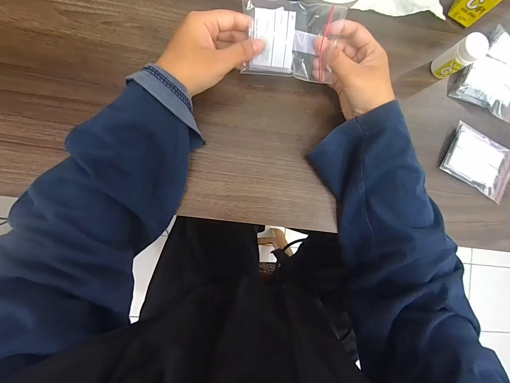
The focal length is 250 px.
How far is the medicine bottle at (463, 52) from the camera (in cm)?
30.3
